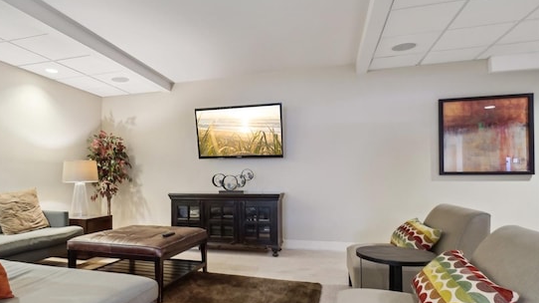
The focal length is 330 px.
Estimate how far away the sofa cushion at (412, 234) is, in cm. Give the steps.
Endpoints: (392, 232), (440, 238)
Actual size ~ 37.3 cm
Apparent size = sqrt((440 - 392)**2 + (238 - 232)**2) = 48 px
Distance from the camera = focal length * actual size / apparent size = 330 * 37.3 / 48 = 256.4 cm
